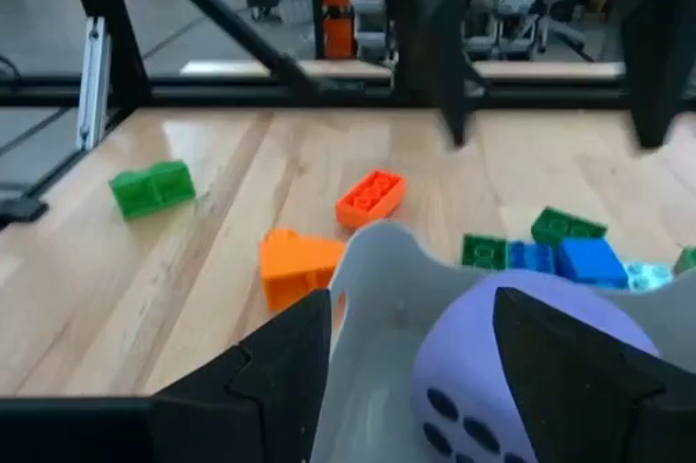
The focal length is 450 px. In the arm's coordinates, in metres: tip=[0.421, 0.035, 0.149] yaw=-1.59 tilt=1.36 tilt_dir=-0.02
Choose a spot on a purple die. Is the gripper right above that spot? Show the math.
Purple die: pixel (468, 419)
Spot straight below the gripper: below the image
Offset right in the image ≈ 0.025 m
Offset up in the image ≈ 0.020 m
Image right, in the arm's axes = (cos(yaw), sin(yaw)) = (cos(-1.59), sin(-1.59)) = (-0.019, -1.000)
Image up, in the arm's axes = (-sin(yaw), cos(yaw)) = (1.000, -0.019)
Move = offset right × image right + offset up × image up = 0.025 × (-0.019, -1.000) + 0.020 × (1.000, -0.019) = (0.020, -0.025) m
Goal = tip + move = (0.421, 0.035) + (0.020, -0.025) = (0.441, 0.010) m
Length of the move = √(0.020² + (-0.025)²) = 0.032 m
Lined up (within 0.02 m)? 0.032 ≥ 0.02, so no
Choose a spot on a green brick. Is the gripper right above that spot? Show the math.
Green brick: pixel (483, 254)
Spot straight below the gripper: below the image
Offset right in the image ≈ 0.067 m
Offset up in the image ≈ 0.169 m
Image right, in the arm's axes = (cos(yaw), sin(yaw)) = (cos(-1.59), sin(-1.59)) = (-0.019, -1.000)
Image up, in the arm's axes = (-sin(yaw), cos(yaw)) = (1.000, -0.019)
Move = offset right × image right + offset up × image up = 0.067 × (-0.019, -1.000) + 0.169 × (1.000, -0.019) = (0.168, -0.070) m
Goal = tip + move = (0.421, 0.035) + (0.168, -0.070) = (0.589, -0.035) m
Length of the move = √(0.168² + (-0.070)²) = 0.182 m
Lined up (within 0.02 m)? 0.182 ≥ 0.02, so no
